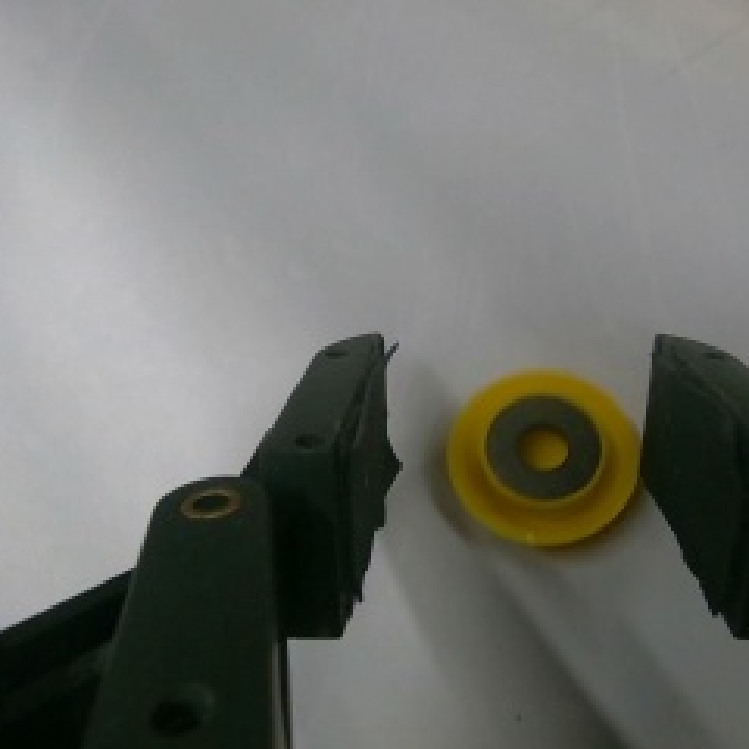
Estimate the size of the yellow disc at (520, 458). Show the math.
Physical size ~ 3.0 cm
Edge pixels: (447, 458), (638, 458)
Size in the image = 638 - 447 = 191 px
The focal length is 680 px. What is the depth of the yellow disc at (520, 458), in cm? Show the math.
Depth = focal length * physical size / size in the image = 680 * 3.0 / 191 = 10.7 cm
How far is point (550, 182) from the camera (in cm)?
14.4
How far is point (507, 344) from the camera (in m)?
0.125
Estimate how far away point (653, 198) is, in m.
0.139
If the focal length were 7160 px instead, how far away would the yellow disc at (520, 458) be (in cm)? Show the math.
Depth = focal length * physical size / size in the image = 7160 * 3.0 / 191 = 112.5 cm
